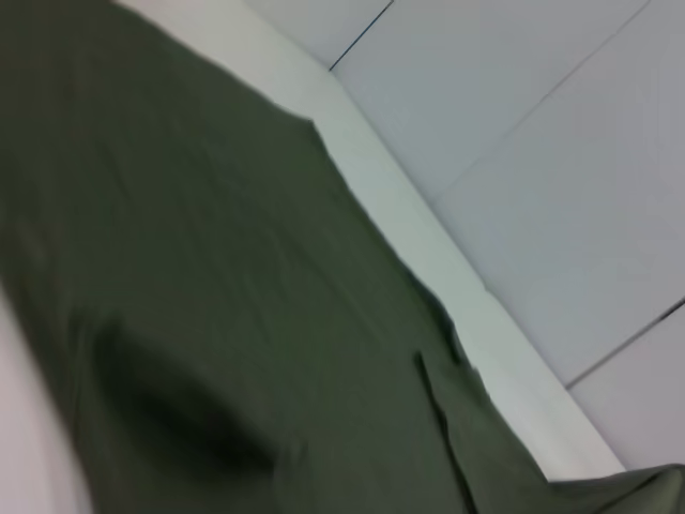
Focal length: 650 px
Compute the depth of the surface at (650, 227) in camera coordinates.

Approximately 91.7 cm.

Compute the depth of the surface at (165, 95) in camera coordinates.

Approximately 56.4 cm.

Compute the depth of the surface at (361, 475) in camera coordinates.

Approximately 37.4 cm.

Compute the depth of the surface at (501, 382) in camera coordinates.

Approximately 71.6 cm.

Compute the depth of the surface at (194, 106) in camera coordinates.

Approximately 59.8 cm.

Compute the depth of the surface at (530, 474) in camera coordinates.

Approximately 57.0 cm.

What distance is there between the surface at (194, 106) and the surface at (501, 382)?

Looks like 43.1 cm.

